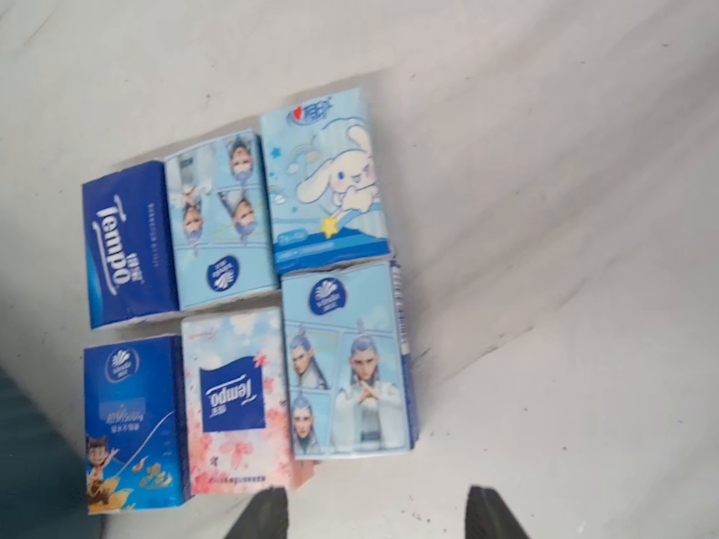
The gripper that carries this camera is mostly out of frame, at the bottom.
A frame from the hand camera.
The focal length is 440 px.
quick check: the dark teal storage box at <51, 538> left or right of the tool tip left
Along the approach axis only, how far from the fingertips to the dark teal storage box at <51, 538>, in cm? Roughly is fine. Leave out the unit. 6
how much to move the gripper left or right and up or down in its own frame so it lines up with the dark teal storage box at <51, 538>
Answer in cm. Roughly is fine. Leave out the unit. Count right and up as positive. [-15, -11]
